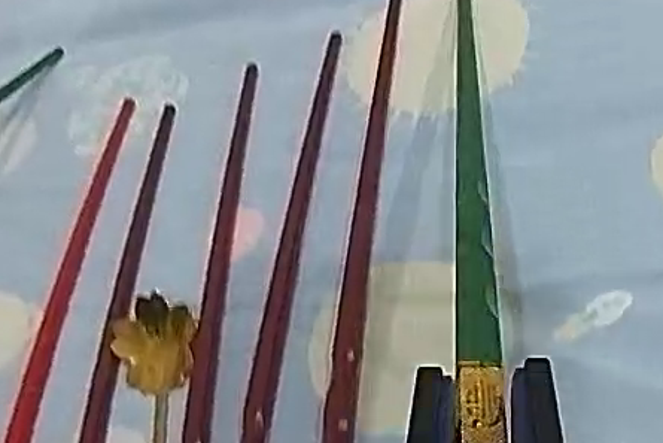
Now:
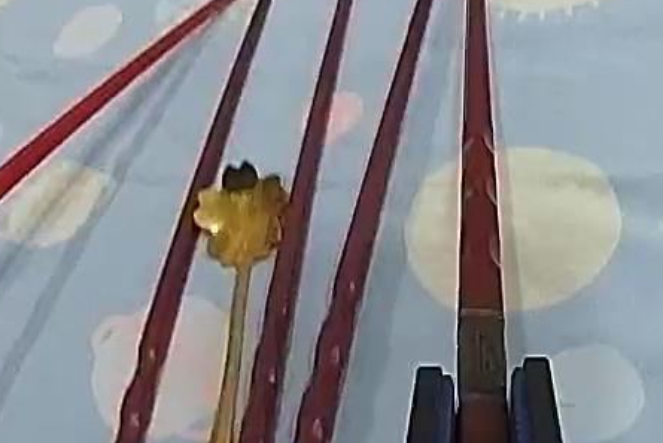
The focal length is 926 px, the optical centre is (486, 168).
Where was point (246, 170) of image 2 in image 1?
[156, 301]
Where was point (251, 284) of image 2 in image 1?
[168, 414]
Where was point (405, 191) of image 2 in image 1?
[308, 312]
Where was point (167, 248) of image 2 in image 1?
[89, 379]
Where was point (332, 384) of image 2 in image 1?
out of view
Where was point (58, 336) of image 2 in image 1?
out of view
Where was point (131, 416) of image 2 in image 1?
out of view
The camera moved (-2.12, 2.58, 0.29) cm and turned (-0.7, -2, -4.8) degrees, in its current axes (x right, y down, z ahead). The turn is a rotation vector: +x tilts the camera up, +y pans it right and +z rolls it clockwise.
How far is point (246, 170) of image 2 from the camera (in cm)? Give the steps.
In image 1: (156, 301)
Lens distortion: too large to triangulate
Depth ≈ 24.4 cm
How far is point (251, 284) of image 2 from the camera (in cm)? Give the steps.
In image 1: (168, 414)
Lens distortion: too large to triangulate
Depth ≈ 23.2 cm
